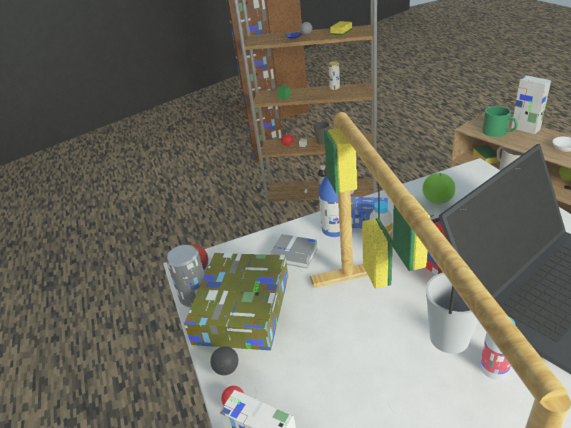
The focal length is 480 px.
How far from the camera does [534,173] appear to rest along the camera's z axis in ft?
3.31

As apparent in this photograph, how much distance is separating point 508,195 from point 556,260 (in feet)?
0.59

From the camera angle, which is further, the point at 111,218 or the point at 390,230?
the point at 111,218

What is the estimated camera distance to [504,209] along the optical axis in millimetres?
955

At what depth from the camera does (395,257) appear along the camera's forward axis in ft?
3.53

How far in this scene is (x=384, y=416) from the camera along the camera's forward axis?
77.6 cm

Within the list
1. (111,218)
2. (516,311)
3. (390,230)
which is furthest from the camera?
(111,218)

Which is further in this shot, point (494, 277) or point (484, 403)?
point (494, 277)

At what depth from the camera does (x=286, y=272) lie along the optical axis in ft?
3.42

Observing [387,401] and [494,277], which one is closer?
[387,401]

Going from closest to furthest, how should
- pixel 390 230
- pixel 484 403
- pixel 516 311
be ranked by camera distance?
pixel 484 403 < pixel 516 311 < pixel 390 230

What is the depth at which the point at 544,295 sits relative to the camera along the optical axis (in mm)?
925

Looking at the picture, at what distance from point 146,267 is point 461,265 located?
7.003 feet

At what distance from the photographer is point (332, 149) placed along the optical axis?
777 millimetres

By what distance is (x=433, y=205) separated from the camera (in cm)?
121.6

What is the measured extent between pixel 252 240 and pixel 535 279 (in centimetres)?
62.3

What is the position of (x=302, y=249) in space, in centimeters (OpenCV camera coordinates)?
(3.9, 8.0, 109.0)

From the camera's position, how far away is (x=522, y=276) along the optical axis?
3.190 feet

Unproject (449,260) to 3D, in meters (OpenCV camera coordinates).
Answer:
(0.171, 0.049, 0.505)

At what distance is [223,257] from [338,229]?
286 millimetres

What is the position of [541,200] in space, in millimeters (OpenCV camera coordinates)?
(540, -28, 1020)

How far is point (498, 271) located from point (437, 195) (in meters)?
0.29

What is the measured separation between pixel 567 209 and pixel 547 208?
0.93 meters
